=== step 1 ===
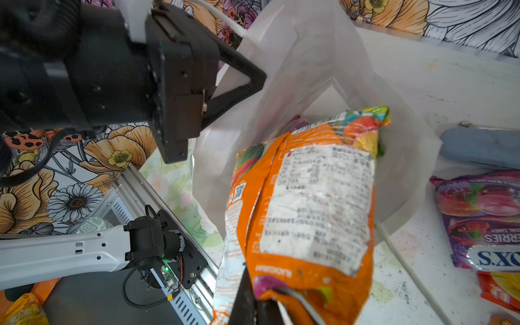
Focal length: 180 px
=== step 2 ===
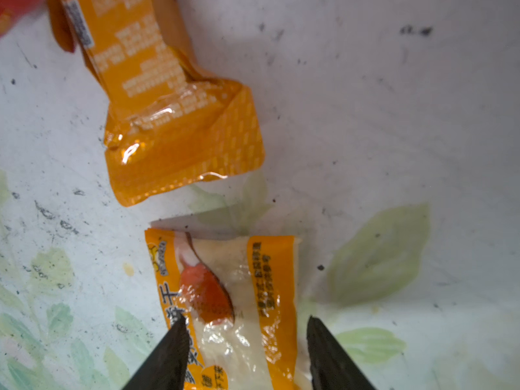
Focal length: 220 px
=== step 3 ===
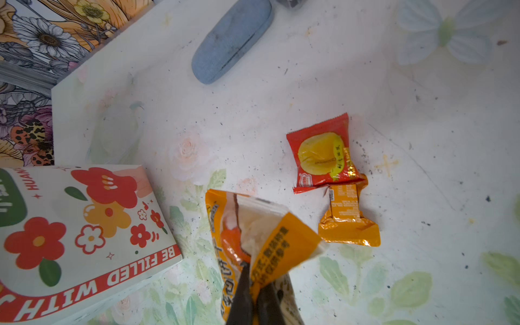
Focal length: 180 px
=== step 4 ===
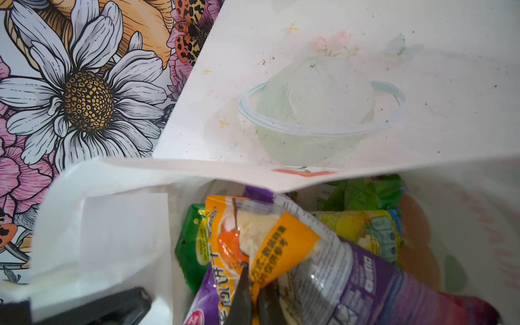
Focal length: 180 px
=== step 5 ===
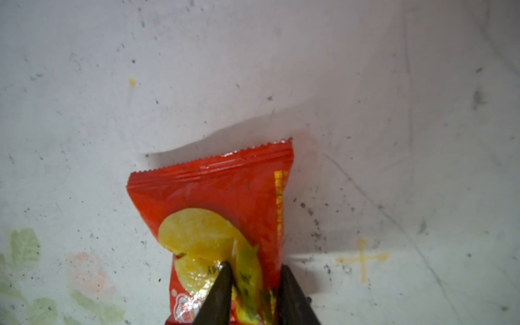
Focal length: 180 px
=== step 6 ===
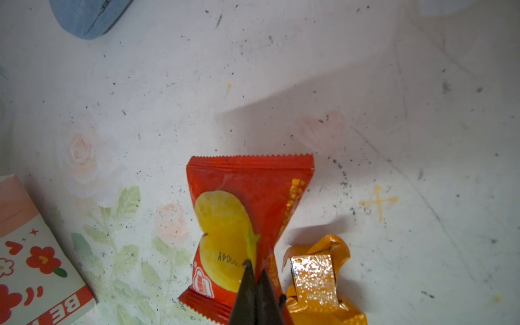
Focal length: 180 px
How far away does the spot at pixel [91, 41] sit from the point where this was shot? Around 19.8 cm.
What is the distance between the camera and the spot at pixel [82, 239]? Around 25.1 cm.
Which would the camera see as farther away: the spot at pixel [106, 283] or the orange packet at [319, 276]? The spot at pixel [106, 283].
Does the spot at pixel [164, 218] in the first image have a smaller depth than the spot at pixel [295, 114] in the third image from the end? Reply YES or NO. NO.
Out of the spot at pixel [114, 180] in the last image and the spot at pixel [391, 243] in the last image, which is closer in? The spot at pixel [391, 243] in the last image.
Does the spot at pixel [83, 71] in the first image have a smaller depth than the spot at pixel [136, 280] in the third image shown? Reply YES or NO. YES.
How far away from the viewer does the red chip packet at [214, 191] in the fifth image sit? Around 7.8 cm.
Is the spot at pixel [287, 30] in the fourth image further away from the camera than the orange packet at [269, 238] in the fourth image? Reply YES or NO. YES.
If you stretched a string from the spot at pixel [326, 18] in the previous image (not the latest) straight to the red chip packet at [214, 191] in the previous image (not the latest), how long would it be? Around 8.0 cm.
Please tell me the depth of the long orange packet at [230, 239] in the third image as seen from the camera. Around 9.3 cm.
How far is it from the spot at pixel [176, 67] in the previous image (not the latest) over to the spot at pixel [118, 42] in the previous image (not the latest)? Around 3.2 cm.
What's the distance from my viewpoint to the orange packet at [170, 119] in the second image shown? Around 7.7 cm.
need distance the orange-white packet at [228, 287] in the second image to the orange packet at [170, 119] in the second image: Around 6.6 cm.
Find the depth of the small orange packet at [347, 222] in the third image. Around 23.2 cm.
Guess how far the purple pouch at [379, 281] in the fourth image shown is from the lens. Around 8.7 cm.
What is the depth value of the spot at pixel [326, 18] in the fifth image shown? Around 7.2 cm.
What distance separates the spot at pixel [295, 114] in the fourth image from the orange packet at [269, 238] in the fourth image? Around 28.1 cm.
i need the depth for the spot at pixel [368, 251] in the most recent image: Around 14.5 cm.
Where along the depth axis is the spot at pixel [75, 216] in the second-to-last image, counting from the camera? Around 13.0 cm.
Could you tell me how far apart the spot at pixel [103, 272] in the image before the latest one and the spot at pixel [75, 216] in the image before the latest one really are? Around 4.6 cm.
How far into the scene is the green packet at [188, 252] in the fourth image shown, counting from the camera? Around 11.6 cm.
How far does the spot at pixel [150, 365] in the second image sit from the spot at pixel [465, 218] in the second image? Around 11.6 cm.
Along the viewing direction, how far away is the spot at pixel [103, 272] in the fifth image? Around 14.2 cm.
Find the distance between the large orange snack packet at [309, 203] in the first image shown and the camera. Around 7.9 cm.
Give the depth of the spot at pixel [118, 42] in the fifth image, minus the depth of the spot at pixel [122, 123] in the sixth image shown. -11.1 cm.
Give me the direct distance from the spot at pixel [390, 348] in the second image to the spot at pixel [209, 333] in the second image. Around 8.7 cm.
